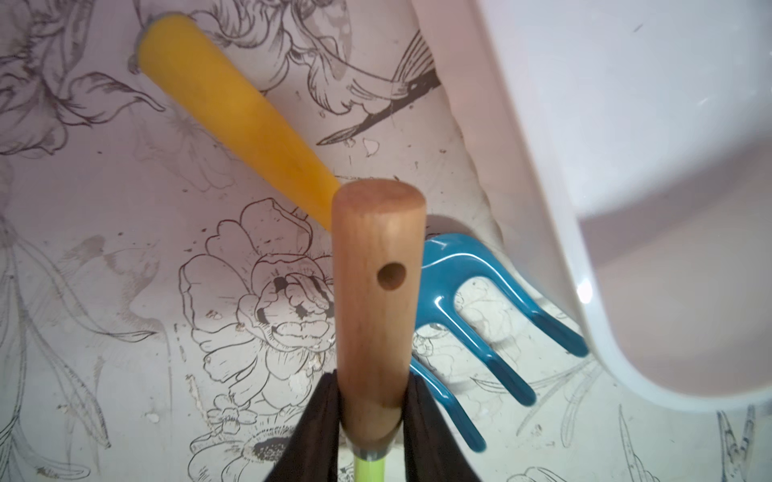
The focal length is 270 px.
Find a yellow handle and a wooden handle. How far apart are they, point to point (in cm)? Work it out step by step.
Yellow handle: pixel (181, 59), depth ≈ 9.3 cm
Wooden handle: pixel (374, 318), depth ≈ 6.4 cm
Offset in the image plane ≈ 10.1 cm
Depth offset = 9.3 − 6.4 = 2.9 cm
Total distance = √(offset in the image plane² + depth offset²) = √(10.1² + 2.9²) = 10.5 cm
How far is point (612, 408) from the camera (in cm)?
16.3
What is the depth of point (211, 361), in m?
0.14
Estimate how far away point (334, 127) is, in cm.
12.2
